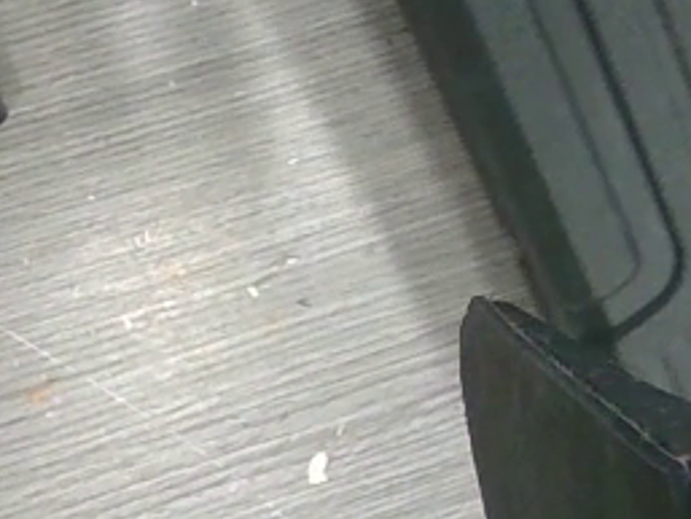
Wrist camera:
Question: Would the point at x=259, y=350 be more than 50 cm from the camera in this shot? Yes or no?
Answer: No.

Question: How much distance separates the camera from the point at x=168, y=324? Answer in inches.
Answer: 11 in.

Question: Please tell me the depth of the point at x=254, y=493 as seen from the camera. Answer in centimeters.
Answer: 30 cm.

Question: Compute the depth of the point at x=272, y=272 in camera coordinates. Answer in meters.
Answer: 0.29 m.

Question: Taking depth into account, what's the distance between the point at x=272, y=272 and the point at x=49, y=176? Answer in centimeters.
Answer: 7 cm.

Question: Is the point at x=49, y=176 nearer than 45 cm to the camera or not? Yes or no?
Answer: Yes.

